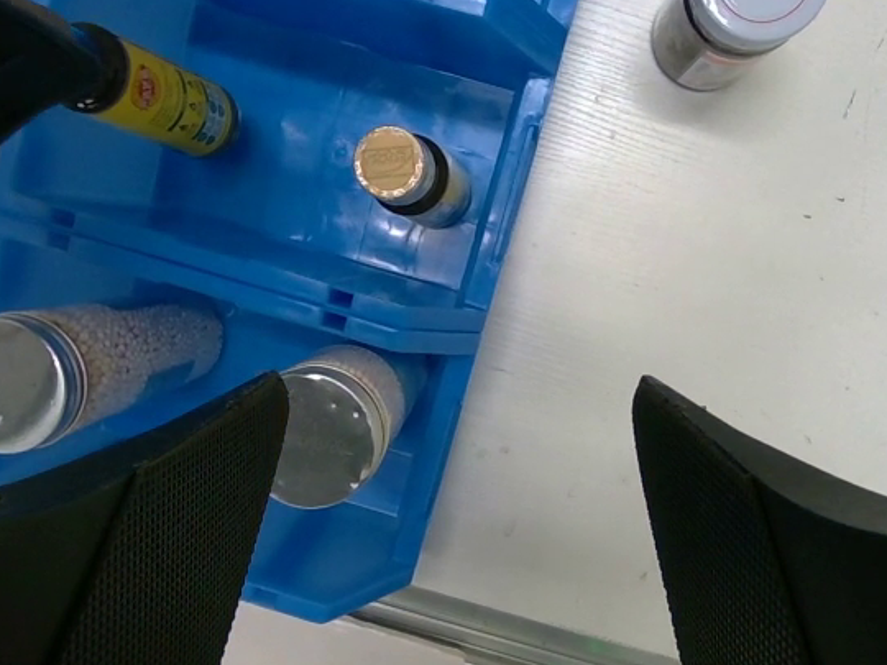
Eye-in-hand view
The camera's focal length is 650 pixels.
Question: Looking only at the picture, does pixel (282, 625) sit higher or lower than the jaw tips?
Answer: In the picture, pixel (282, 625) appears lower than the jaw tips.

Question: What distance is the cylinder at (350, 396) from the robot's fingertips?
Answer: The distance from the fingertips to the cylinder at (350, 396) is 0.12 meters.

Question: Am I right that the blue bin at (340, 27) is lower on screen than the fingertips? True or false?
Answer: False.

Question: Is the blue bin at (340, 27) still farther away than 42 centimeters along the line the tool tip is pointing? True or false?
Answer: false

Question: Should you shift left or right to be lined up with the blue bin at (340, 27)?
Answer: To line up with the blue bin at (340, 27), the gripper must shift left.

